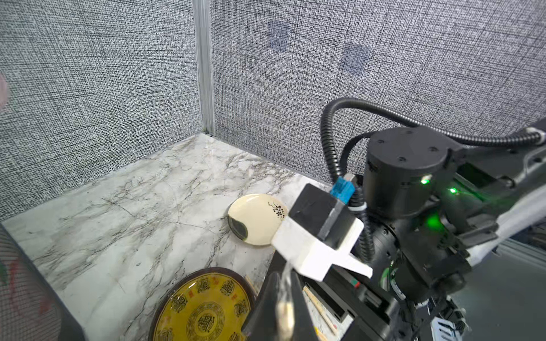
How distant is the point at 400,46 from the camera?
0.45 meters

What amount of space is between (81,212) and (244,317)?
1.279 ft

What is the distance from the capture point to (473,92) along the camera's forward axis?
437 mm

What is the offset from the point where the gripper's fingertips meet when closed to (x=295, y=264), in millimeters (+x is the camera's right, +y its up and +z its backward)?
(8, 6, -4)

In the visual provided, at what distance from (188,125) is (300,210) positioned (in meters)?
0.73

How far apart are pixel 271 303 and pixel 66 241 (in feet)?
1.55

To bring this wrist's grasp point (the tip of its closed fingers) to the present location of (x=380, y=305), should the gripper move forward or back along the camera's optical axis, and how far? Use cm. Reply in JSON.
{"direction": "forward", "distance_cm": 4.1}

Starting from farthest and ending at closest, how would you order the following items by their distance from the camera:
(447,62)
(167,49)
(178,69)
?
(178,69), (167,49), (447,62)

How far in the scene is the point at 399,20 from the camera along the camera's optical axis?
435 mm

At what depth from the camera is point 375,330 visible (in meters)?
0.12

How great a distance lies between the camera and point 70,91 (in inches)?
16.62

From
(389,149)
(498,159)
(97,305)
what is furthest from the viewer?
(97,305)

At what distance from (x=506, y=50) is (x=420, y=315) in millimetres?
524

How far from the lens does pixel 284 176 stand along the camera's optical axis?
2.010 feet

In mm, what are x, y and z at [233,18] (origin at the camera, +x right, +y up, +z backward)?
(-142, 445, -584)

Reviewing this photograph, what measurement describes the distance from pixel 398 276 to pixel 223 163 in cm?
51.7

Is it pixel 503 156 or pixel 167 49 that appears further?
pixel 167 49

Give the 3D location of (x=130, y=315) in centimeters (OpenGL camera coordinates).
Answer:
(-22.0, -19.5, -28.1)

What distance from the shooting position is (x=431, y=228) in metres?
0.20

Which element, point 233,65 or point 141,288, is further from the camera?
point 233,65

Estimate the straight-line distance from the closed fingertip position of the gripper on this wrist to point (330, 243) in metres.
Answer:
0.03

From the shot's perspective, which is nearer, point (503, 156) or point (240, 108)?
point (503, 156)

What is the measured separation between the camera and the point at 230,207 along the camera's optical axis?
45.2cm

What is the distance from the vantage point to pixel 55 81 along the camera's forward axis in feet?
1.31

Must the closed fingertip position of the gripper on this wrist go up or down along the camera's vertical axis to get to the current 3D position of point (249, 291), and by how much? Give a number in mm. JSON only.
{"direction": "down", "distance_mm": 136}

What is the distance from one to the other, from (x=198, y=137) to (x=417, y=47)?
0.69 meters

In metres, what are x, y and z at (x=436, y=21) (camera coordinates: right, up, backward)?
(0.339, 0.310, -0.413)
